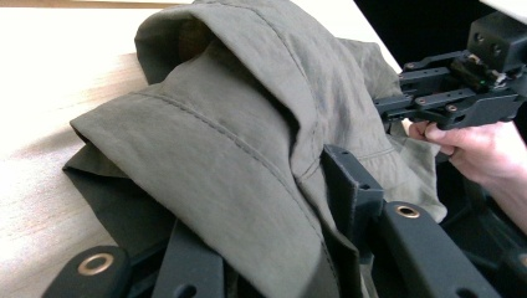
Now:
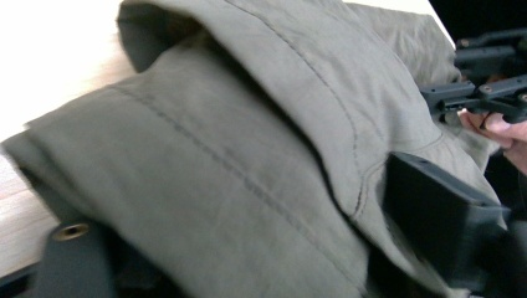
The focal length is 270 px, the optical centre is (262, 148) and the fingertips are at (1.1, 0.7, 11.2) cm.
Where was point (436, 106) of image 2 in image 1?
[382, 116]
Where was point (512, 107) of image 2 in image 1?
[443, 116]
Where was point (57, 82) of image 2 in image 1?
out of view
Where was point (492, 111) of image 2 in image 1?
[430, 121]
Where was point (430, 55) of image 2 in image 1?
[375, 82]
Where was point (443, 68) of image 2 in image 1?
[387, 91]
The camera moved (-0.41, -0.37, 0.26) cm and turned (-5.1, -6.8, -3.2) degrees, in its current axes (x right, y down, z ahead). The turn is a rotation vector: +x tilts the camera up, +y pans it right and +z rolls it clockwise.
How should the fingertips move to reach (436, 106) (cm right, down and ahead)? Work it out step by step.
Same point in image 1: (382, 116)
Lens distortion: small
Corrected for the turn = (382, 116) rotated by (5.1, 6.8, 3.2) degrees = (427, 97)
Disparity in x = 427 − 436 = -9 px, too small to triangulate
Depth by eye ≈ 18.9 cm
Right of the camera ≈ 12.4 cm
Down from the camera ≈ -3.0 cm
From the fingertips = (right, down, depth) − fingertips = (12.4, -3.0, 18.9) − (1.1, 0.7, 11.2) = (11.3, -3.7, 7.7) cm
Is that point where the fingertips would close? no
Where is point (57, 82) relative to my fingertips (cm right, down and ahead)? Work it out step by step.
Same point in image 1: out of view, so can't triangulate
Depth by eye ≈ 9.4 cm
Right of the camera = (x − centre x) × depth / focal length = (57 − 262) × 9.4 / 270 = -7.1 cm
Down from the camera = (y − centre y) × depth / focal length = (82 − 148) × 9.4 / 270 = -2.3 cm
From the fingertips = (right, down, depth) − fingertips = (-7.1, -2.3, 9.4) − (1.1, 0.7, 11.2) = (-8.2, -3.0, -1.8) cm
Is that point where the fingertips would close? no
